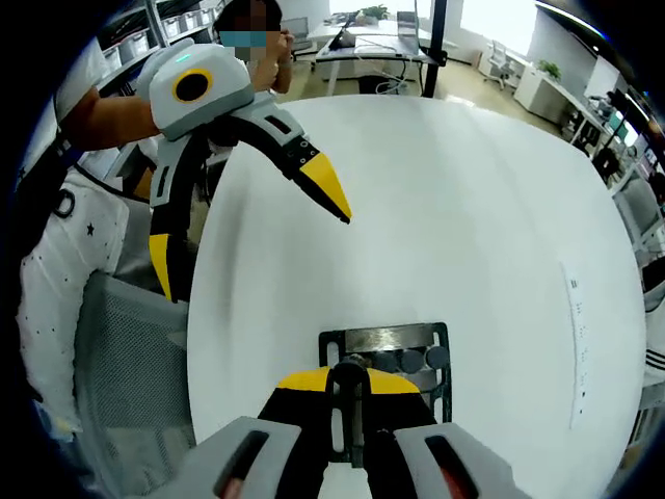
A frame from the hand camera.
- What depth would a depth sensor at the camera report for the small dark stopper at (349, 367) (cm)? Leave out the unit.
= 12
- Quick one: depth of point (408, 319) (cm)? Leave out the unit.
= 22
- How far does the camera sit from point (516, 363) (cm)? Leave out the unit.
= 19
